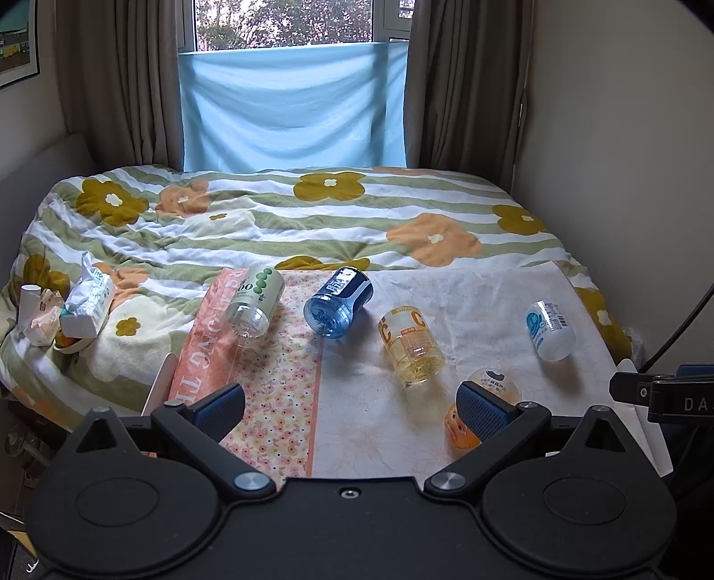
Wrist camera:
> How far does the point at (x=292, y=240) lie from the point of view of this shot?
0.946 meters
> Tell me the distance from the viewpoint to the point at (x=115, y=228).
0.927 meters
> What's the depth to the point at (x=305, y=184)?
1.166 meters
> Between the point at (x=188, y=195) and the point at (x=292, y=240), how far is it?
0.569 meters
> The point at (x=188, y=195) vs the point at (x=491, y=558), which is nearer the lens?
the point at (x=491, y=558)
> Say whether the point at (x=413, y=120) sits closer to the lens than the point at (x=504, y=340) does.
no
